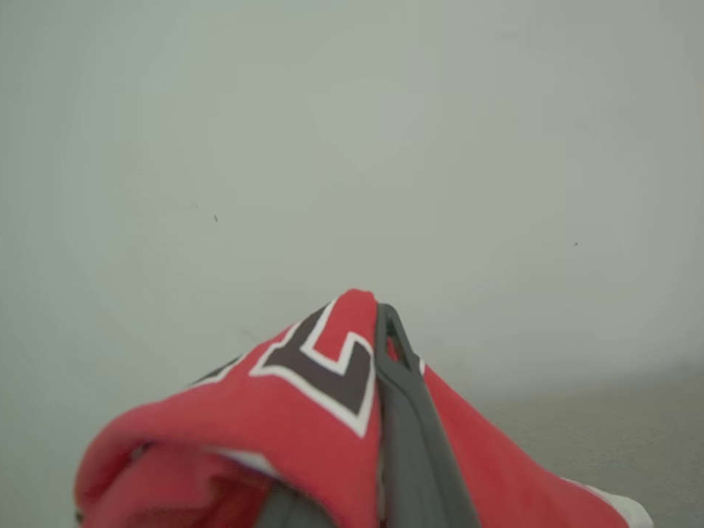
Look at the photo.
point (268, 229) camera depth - 49.1 cm
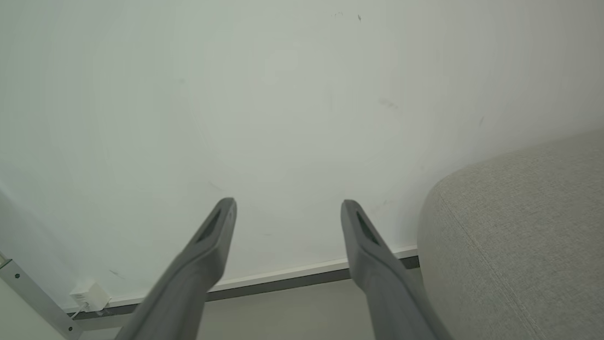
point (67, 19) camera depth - 51.0 cm
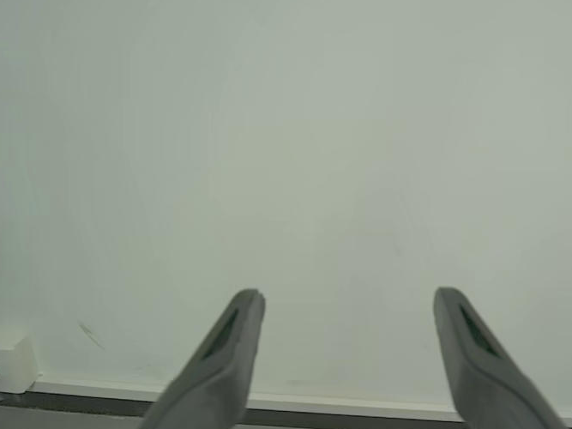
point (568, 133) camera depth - 51.0 cm
